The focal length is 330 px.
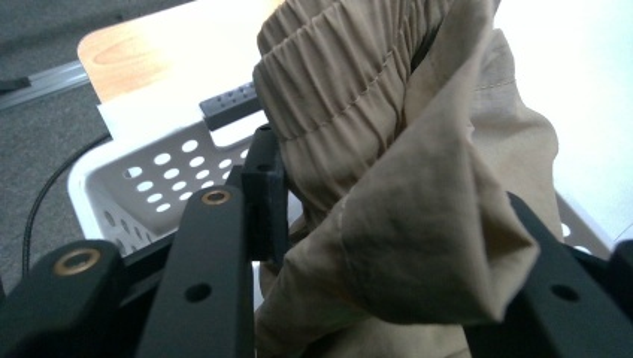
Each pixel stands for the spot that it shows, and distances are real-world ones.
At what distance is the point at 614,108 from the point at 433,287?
0.383m

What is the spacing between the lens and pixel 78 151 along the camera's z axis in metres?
0.982

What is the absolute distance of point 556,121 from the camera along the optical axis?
0.972 feet

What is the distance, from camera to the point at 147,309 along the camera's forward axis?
6.6 centimetres

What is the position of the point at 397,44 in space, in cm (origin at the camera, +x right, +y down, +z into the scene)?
(2.1, -3.5, 8.4)

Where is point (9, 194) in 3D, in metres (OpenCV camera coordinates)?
(-0.861, 0.043, 0.903)

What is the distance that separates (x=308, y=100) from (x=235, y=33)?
27.1 cm

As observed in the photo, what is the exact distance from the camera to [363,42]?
0.080 meters

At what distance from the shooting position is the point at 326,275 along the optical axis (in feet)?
0.238

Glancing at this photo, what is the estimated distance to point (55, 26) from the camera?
1.120 m

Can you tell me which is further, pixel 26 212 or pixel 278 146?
pixel 26 212

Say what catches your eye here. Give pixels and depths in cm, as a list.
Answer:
- gathered elastic waistband [351,96]: 8.4 cm
- tan fabric [403,246]: 6.0 cm

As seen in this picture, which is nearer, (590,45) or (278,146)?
(278,146)

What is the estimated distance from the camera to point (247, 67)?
279mm

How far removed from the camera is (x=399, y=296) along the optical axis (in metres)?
0.063

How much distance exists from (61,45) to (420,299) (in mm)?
1440
